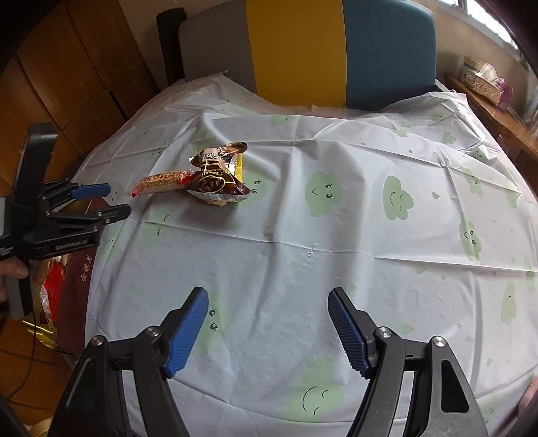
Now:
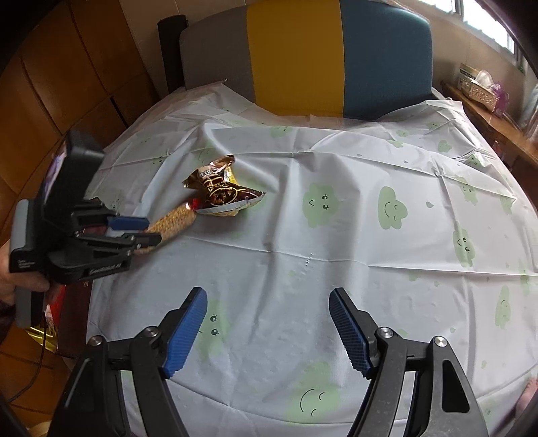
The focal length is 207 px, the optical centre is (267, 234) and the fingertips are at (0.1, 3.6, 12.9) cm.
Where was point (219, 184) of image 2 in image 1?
[214, 171]
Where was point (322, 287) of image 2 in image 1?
[326, 279]
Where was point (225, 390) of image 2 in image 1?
[225, 387]
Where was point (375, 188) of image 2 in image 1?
[380, 177]
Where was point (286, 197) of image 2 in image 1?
[288, 186]
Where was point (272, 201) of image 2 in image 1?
[273, 190]
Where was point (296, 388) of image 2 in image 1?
[298, 385]
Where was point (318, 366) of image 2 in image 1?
[321, 362]
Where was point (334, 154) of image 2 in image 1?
[337, 142]
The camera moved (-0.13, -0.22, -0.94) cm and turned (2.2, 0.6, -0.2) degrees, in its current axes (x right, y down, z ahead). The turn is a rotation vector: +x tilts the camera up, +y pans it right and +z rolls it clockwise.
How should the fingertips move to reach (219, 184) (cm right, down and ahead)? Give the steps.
In image 1: (214, 171)
Lens distortion: small
With the camera's turn undone = (214, 171) rotated by (-2.2, -0.6, 0.2) degrees = (212, 179)
Shift in x = 212 − 219 = -7 px, too small to triangulate
Depth ≈ 23.6 cm
Right of the camera ≈ -5.8 cm
Down from the camera ≈ -5.9 cm
Offset = (right, down, depth) − fingertips = (-5.8, -5.9, 23.6) − (0.1, 3.6, 12.9) = (-5.9, -9.5, 10.7) cm
Is that point where the fingertips would close? no
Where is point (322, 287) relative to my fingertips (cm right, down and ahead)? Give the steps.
In image 1: (326, 279)
Lens distortion: small
With the camera's turn undone = (326, 279) rotated by (-2.2, -0.6, 0.2) degrees = (324, 287)
Shift in x = 324 − 322 = 2 px, too small to triangulate
Depth ≈ 19.4 cm
Right of the camera ≈ 5.4 cm
Down from the camera ≈ 5.2 cm
Offset = (right, down, depth) − fingertips = (5.4, 5.2, 19.4) − (0.1, 3.6, 12.9) = (5.3, 1.6, 6.5) cm
Is that point where the fingertips would close? no
